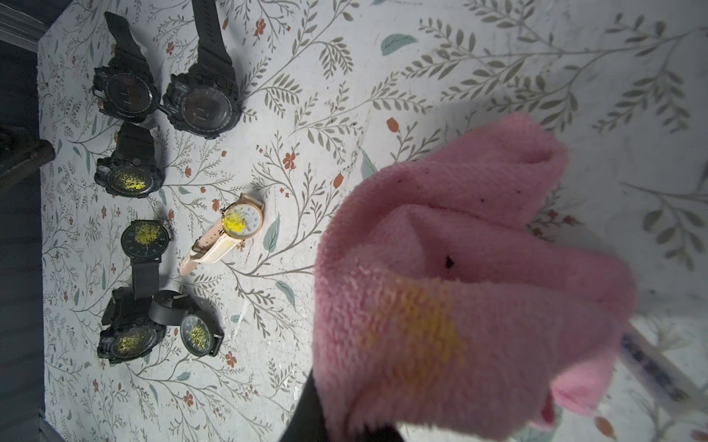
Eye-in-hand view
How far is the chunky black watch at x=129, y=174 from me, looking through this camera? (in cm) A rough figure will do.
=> 26
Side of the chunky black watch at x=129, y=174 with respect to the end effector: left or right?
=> left
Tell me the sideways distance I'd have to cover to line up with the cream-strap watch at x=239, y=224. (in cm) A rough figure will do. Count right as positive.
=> -9
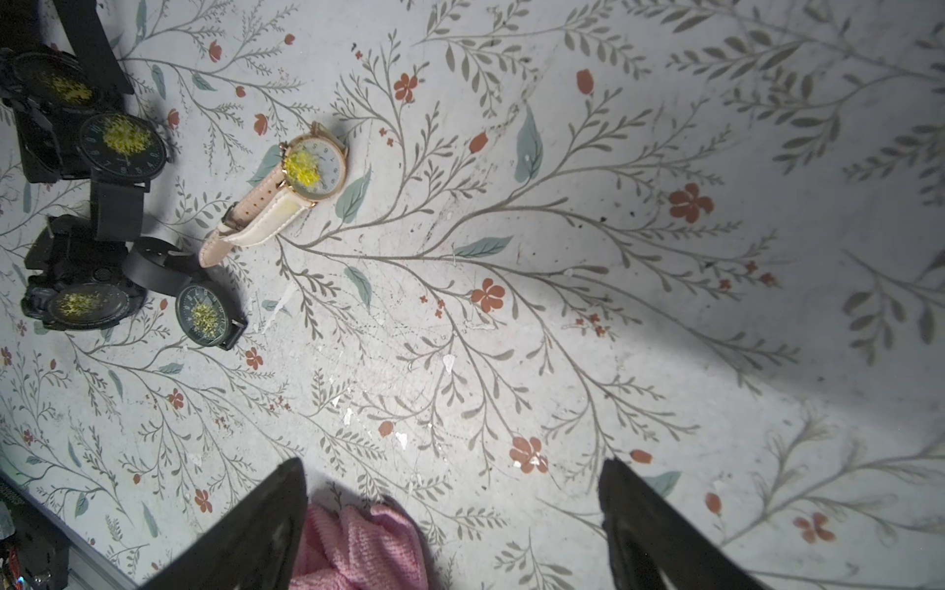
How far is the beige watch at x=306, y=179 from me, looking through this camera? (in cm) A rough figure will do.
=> 17
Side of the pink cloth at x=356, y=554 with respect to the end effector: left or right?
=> left
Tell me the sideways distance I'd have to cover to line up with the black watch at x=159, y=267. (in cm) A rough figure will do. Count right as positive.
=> -19
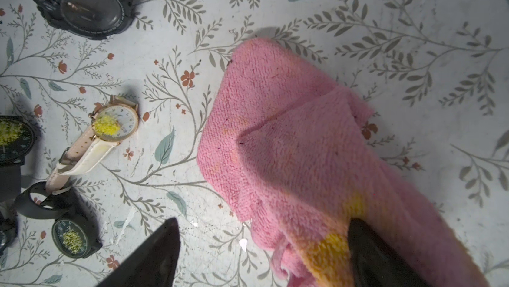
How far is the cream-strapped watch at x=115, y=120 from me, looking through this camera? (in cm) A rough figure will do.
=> 17
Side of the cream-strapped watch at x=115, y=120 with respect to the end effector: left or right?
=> left
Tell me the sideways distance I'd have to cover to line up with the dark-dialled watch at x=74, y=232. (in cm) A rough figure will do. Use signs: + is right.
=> -18
